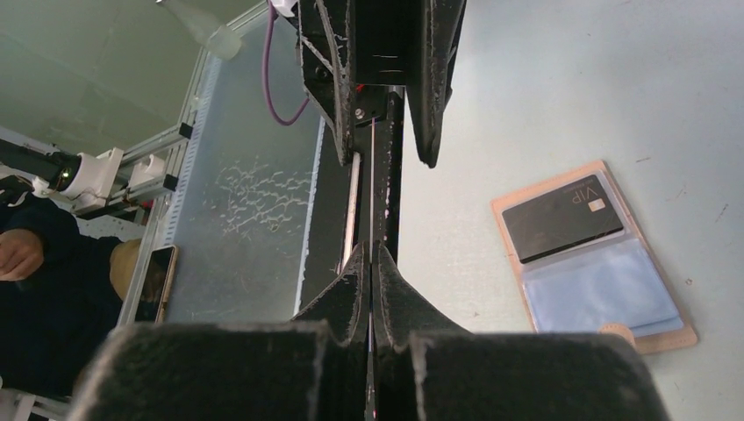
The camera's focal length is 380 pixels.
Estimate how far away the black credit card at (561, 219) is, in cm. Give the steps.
Real size ≈ 5.2 cm
Endpoints: (551, 191), (572, 246)
Size in pixels = √((572 − 551)² + (246 − 191)²) = 59 px
Distance = focal length × real size ÷ size in pixels = 380 × 5.2 ÷ 59 = 33.5 cm
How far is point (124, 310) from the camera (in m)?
0.688
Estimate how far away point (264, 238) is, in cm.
54.6
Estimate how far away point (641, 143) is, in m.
0.322
